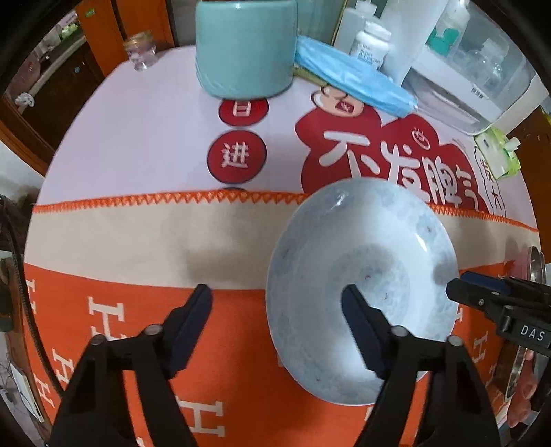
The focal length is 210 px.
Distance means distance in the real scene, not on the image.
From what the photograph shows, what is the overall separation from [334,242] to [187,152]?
15.7 centimetres

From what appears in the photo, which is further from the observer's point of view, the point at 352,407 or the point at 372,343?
the point at 352,407

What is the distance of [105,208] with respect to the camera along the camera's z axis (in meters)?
0.159

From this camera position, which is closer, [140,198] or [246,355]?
[246,355]

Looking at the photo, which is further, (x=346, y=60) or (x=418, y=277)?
(x=346, y=60)

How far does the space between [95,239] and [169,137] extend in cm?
12.7

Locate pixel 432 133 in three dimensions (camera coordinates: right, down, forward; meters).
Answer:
(0.242, -0.152, 0.230)

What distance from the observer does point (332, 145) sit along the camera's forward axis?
19.7 cm

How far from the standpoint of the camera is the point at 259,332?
14.5 centimetres

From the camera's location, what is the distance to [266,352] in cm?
14.2

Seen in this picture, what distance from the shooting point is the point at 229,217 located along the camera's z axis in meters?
0.167

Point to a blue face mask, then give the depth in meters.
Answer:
(351, 79), 0.201 meters

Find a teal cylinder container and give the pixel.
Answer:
[244,45]

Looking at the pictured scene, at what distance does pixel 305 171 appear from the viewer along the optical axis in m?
0.186

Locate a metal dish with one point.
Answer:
(533, 271)

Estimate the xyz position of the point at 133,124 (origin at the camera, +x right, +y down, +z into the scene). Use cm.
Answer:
(-17.0, -13.2, 18.9)

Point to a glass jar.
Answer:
(139, 49)

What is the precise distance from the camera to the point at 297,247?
0.145 m

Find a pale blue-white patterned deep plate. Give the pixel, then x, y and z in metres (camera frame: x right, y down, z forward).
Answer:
(358, 275), at (0.067, 0.033, 0.157)

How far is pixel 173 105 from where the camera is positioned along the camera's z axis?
0.655 ft

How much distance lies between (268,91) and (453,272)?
0.871ft

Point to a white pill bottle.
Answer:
[372, 45]

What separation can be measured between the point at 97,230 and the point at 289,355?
0.200 metres
